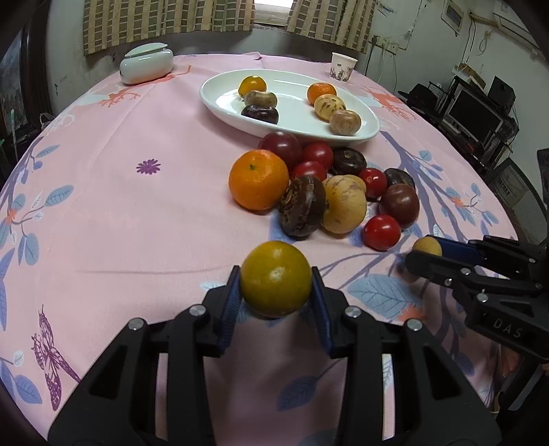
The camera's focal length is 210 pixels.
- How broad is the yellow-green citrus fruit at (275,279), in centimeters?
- Approx. 3.6 cm.
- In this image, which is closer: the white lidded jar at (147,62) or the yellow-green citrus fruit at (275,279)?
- The yellow-green citrus fruit.
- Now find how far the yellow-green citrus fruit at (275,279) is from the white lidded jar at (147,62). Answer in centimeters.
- Approx. 50.6 cm.
